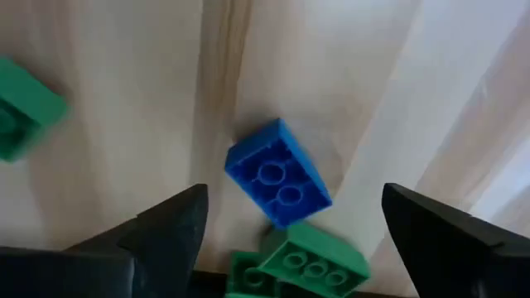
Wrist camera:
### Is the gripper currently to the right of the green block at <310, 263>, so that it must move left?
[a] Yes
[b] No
b

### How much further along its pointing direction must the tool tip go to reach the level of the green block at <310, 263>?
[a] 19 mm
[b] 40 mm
b

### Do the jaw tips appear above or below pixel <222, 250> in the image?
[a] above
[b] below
a

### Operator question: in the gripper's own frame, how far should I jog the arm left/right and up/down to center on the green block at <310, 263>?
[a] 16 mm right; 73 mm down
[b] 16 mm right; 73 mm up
a

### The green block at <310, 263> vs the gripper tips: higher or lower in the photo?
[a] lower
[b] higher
a

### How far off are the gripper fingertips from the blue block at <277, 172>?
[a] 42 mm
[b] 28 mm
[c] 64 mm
b

